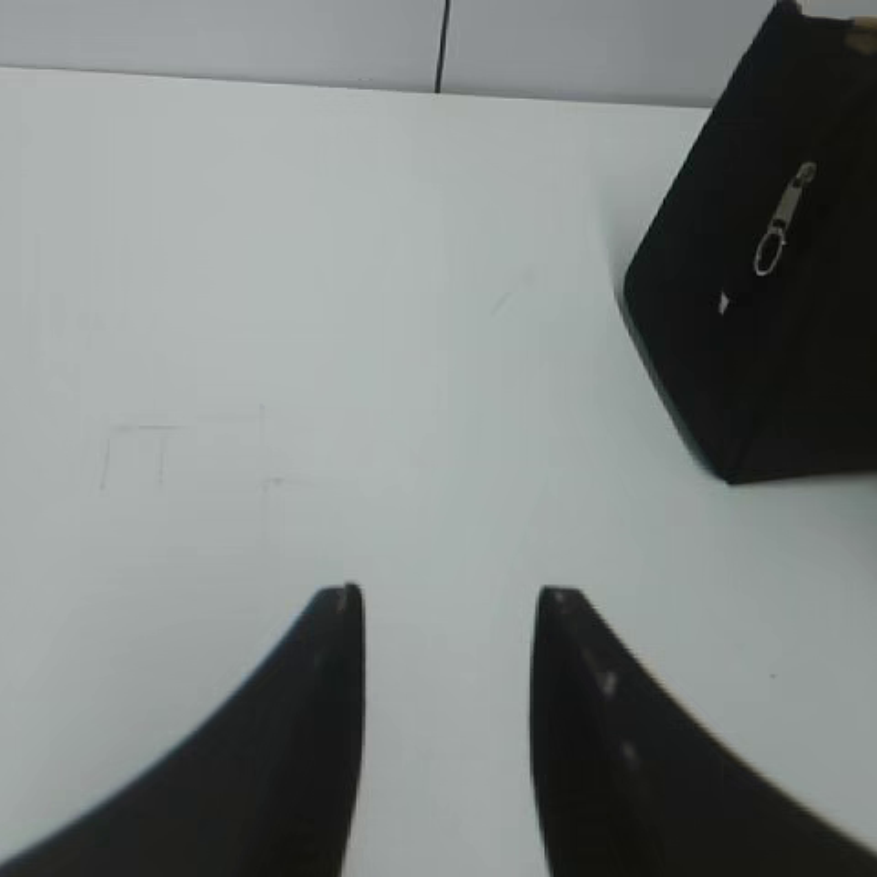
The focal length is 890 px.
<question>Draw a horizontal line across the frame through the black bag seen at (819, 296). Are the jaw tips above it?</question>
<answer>No.</answer>
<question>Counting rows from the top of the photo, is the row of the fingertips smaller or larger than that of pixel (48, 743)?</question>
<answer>The row number is smaller for the fingertips.</answer>
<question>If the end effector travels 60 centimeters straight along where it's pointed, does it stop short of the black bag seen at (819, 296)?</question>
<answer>no</answer>
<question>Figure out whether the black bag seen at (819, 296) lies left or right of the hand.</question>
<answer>Should be right.</answer>
